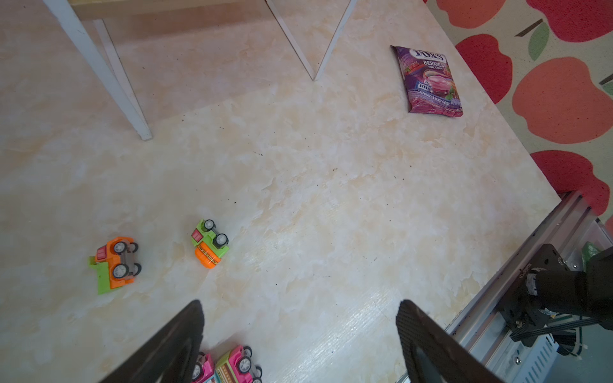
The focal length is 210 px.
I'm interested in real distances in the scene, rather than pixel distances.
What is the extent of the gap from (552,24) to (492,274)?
1.675 ft

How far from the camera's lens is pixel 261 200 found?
0.306m

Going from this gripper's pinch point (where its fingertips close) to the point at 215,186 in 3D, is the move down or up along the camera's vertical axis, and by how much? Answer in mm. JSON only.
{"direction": "up", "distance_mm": 52}

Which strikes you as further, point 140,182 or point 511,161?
point 511,161

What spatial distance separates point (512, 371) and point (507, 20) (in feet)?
2.212

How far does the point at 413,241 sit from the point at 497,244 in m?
0.188

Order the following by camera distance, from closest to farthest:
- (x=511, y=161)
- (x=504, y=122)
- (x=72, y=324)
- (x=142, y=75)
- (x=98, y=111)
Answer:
(x=72, y=324) < (x=98, y=111) < (x=142, y=75) < (x=511, y=161) < (x=504, y=122)

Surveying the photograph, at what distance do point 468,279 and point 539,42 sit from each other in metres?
0.524

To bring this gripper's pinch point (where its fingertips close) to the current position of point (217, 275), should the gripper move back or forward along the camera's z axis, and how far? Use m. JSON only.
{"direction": "forward", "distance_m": 0.170}

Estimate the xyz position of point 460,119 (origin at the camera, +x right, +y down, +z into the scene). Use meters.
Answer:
(0.353, -0.141, 0.477)

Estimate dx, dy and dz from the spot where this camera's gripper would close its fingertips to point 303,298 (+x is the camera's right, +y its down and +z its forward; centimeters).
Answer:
(0.3, 8.6, 18.9)

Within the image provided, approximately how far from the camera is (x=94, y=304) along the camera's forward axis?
22.6 centimetres

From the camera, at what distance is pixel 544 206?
1.530 ft

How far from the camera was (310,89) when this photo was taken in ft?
1.272

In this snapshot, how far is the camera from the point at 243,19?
0.394 m

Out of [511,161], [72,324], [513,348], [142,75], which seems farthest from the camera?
[511,161]

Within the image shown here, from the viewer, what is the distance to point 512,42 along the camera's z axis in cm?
51.2

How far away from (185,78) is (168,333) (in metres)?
0.352

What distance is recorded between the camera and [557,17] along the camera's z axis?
44.6 cm

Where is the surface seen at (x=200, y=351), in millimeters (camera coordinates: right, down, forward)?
(-112, 171, 238)

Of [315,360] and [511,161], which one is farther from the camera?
[511,161]

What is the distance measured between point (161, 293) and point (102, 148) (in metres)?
0.184

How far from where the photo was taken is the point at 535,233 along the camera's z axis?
1.431ft

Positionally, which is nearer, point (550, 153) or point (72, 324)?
point (72, 324)

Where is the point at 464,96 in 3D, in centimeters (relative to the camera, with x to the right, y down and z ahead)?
(38.1, -19.9, 50.3)

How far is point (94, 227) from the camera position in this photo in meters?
0.245

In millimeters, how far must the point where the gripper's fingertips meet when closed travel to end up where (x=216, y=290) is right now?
206
